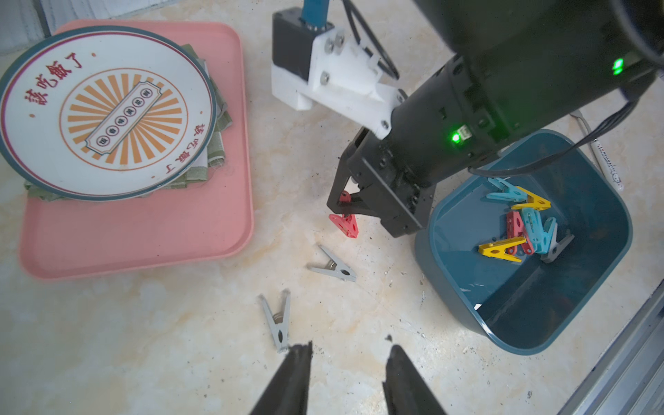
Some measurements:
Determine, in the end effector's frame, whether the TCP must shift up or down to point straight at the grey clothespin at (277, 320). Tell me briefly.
Move the gripper down.
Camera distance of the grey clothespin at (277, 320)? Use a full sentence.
The estimated depth of the grey clothespin at (277, 320) from the camera is 24.9 centimetres.
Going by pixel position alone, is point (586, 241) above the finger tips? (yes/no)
Yes.
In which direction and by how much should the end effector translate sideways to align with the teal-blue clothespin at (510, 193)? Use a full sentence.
The side-to-side move that centers the gripper on the teal-blue clothespin at (510, 193) is 23.2 centimetres to the right.
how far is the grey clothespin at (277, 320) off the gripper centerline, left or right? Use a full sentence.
I need to move sideways to line up with the grey clothespin at (277, 320), and the move is 6.6 centimetres to the left.
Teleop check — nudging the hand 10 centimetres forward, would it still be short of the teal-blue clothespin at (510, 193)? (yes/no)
yes
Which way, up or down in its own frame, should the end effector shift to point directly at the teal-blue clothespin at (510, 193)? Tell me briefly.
Go down.
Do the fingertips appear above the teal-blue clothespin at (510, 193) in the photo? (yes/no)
No.
